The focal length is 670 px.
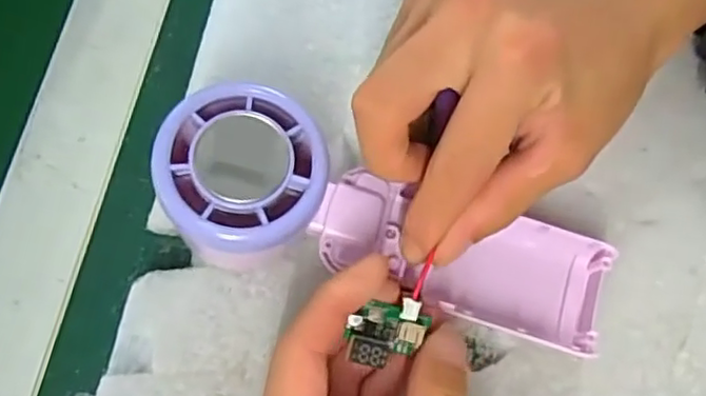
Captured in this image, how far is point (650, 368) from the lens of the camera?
25.2 cm

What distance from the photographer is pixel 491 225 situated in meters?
0.217

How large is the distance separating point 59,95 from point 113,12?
44mm

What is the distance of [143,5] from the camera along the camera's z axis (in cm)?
29.7

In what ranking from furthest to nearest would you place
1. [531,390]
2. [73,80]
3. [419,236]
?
[73,80], [531,390], [419,236]

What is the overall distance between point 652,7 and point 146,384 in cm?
22.4

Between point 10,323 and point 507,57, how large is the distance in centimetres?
21.0

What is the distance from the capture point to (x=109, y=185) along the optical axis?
0.278 meters

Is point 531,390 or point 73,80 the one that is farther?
point 73,80

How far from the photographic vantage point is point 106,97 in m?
0.285

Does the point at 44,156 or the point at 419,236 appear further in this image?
the point at 44,156

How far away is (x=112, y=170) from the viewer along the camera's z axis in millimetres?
279

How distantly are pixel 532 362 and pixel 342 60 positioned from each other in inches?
5.68

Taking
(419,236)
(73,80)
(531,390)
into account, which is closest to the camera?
(419,236)

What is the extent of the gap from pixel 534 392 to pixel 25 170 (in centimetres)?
22.2

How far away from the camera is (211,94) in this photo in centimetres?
21.9

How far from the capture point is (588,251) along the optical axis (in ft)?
0.832

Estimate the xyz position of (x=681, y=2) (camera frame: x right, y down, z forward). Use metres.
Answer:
(0.114, -0.068, 0.232)

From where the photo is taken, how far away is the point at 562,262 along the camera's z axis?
25.4cm

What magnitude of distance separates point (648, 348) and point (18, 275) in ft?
0.807

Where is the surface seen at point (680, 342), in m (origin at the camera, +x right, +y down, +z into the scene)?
(0.125, 0.055, 0.254)

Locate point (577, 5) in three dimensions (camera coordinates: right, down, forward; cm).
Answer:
(7.4, -6.3, 21.8)

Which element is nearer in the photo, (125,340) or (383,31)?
(125,340)
